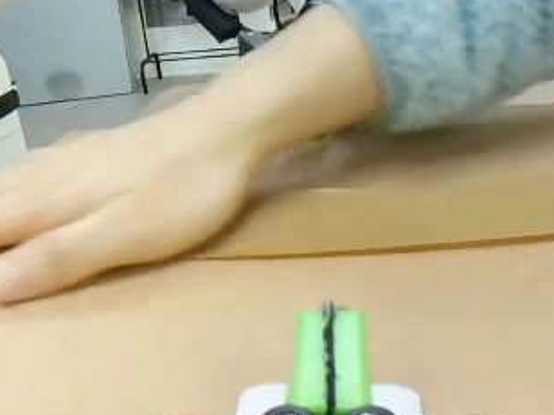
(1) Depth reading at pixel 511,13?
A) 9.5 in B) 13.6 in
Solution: A)
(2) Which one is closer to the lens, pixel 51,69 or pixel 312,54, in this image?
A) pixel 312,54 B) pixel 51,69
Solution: A)
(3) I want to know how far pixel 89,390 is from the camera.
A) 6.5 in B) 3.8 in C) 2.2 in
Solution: A)
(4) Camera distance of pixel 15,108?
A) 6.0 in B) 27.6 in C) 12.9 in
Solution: B)
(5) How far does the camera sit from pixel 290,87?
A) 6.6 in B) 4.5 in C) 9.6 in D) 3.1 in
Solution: C)
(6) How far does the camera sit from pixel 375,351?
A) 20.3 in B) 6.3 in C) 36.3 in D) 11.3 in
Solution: B)
